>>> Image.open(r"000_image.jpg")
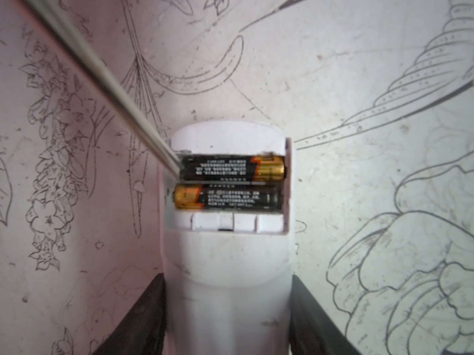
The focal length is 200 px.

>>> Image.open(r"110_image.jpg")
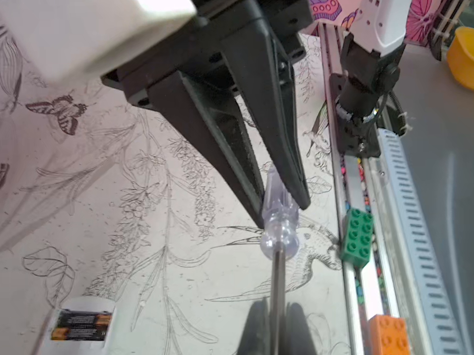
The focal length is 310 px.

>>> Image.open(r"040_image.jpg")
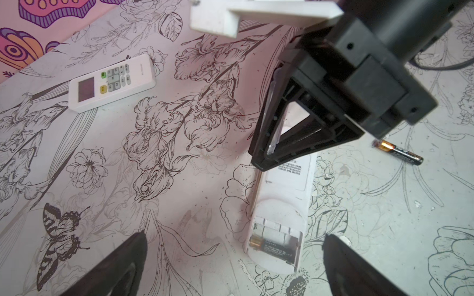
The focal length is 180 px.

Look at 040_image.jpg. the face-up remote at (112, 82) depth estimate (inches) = 10.4
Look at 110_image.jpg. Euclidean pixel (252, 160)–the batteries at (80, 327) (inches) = 10.2
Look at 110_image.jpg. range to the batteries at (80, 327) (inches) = 12.6
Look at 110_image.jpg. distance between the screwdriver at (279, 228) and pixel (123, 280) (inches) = 10.9
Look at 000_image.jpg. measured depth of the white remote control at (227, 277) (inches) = 3.2
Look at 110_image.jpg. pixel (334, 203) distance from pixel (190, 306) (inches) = 8.8
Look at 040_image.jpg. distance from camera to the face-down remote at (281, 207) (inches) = 7.6
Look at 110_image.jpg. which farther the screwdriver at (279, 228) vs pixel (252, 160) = pixel (252, 160)
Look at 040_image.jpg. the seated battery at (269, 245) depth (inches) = 7.2
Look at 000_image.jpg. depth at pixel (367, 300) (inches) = 3.9
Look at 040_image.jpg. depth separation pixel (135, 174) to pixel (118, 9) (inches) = 4.1
